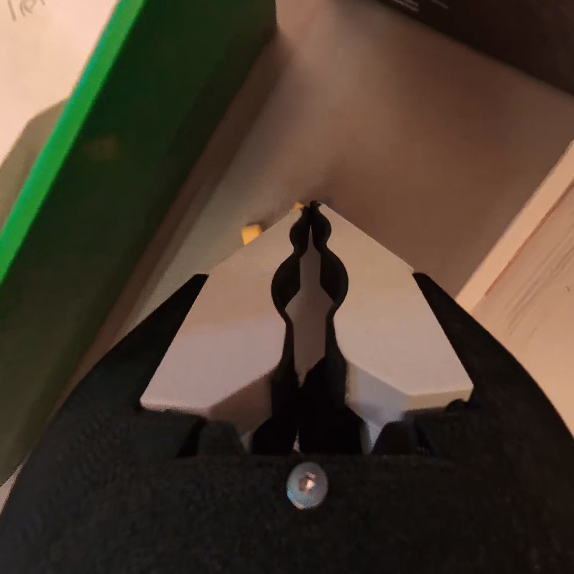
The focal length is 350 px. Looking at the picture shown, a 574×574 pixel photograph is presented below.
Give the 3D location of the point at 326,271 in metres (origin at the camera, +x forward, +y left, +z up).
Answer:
(0.109, -0.013, 0.006)

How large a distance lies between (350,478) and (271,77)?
15.4 centimetres

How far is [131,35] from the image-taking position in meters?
0.058

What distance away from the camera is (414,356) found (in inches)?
2.91

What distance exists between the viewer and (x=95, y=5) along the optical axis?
0.225 feet

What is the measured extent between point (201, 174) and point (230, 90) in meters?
0.041

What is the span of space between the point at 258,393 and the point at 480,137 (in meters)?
0.147

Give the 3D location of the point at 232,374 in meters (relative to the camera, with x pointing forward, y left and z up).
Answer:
(0.073, 0.010, -0.016)

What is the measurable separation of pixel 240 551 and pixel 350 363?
0.115 ft

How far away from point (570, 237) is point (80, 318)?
21.3 cm

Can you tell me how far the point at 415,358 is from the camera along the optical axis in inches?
2.88

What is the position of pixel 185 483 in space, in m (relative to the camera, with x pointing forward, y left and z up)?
(0.055, 0.014, -0.027)

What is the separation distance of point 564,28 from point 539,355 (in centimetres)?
14.1

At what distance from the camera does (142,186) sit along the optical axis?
0.111 meters

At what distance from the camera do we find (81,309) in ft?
0.444

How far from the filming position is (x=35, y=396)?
15.1cm

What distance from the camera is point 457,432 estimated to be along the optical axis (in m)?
0.062

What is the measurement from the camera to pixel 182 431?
6.6 cm
